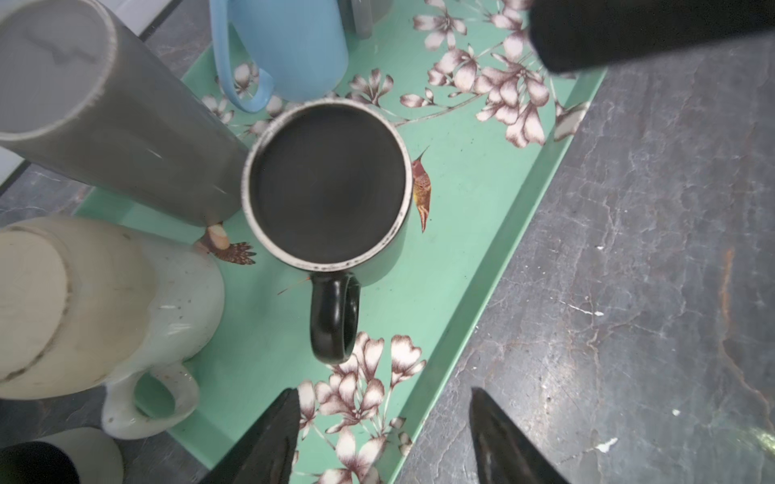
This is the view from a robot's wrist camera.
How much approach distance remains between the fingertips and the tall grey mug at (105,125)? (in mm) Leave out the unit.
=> 74
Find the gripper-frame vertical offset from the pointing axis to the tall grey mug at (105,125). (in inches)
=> up: 3.1
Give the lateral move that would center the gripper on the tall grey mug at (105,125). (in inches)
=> left: 5.0
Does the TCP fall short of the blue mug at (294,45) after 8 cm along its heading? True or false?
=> True
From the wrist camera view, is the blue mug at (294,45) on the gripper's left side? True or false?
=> True
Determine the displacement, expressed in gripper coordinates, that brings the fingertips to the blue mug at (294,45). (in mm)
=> left: 63, up: 121 and forward: 177
